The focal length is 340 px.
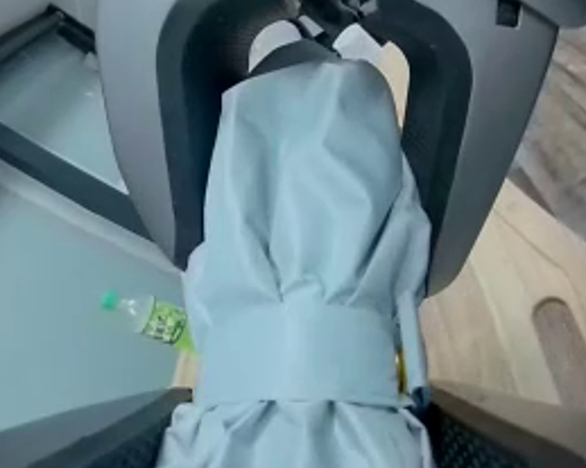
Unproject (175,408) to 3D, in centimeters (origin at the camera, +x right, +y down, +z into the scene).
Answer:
(-3.4, 5.2, 9.2)

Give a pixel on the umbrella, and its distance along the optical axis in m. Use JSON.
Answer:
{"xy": [308, 376], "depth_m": 0.081}

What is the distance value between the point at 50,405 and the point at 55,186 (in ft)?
2.29

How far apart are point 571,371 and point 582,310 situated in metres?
0.05

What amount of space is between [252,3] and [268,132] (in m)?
0.04

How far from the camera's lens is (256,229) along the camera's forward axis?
0.10 metres

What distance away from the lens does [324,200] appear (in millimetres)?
96

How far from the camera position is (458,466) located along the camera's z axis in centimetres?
7.8

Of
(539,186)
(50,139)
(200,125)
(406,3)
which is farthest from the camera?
(50,139)

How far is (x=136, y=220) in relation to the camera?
3.864 feet

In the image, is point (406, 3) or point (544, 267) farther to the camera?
point (544, 267)

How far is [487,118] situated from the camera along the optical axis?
8.0 cm

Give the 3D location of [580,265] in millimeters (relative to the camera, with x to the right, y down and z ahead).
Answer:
(249, 32, 245)

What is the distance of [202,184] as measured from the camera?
0.321ft

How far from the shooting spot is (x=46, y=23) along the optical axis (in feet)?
4.03

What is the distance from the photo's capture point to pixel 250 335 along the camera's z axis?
9.1 cm

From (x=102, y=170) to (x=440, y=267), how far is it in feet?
4.66
